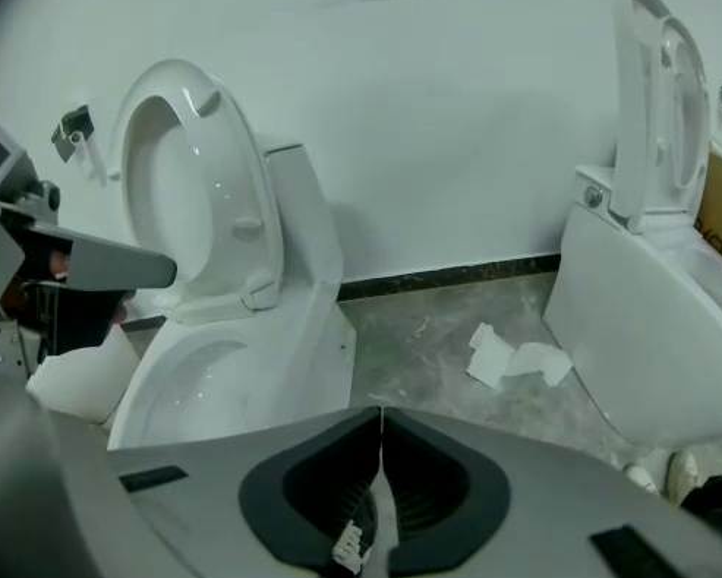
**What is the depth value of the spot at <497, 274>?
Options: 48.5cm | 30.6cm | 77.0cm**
77.0cm

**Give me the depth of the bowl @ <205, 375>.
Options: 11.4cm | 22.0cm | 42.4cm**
42.4cm

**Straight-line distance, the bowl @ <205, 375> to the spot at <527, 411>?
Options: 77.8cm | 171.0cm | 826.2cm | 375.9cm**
77.8cm

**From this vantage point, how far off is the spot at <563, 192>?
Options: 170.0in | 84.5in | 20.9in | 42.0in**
20.9in

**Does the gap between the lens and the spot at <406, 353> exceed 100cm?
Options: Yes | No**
No

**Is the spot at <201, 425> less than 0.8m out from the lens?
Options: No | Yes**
Yes

